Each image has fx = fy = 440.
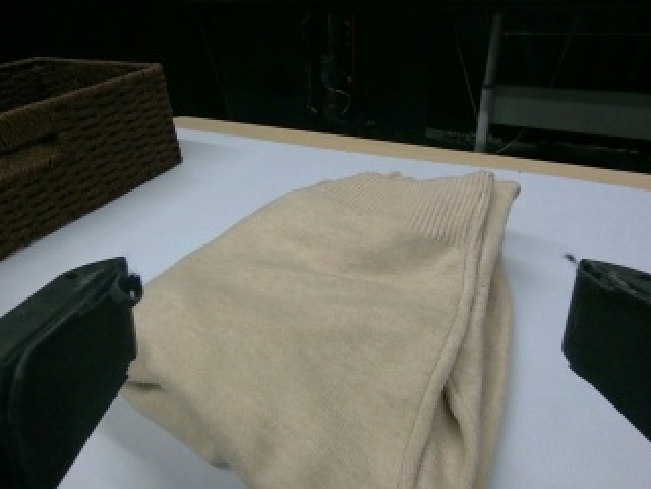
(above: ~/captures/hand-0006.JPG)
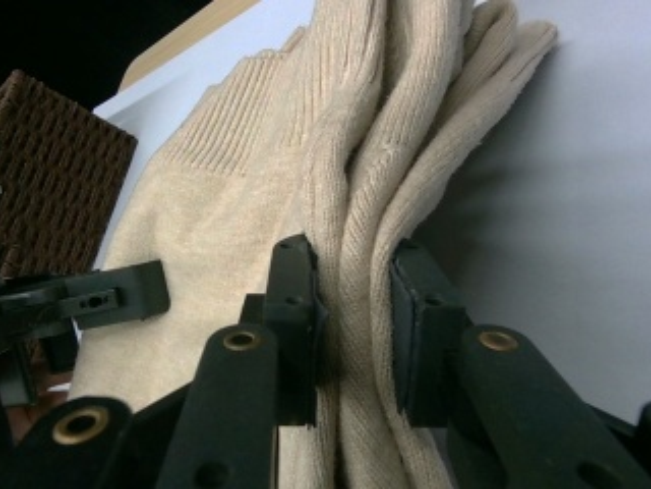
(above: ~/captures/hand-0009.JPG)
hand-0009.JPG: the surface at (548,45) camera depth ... 17.3 centimeters
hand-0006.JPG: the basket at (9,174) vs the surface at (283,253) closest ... The surface at (283,253)
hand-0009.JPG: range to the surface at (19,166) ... 37.8 centimeters
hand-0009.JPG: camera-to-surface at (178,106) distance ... 42.0 centimeters
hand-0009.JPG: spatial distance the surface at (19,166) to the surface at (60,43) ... 110.5 centimeters
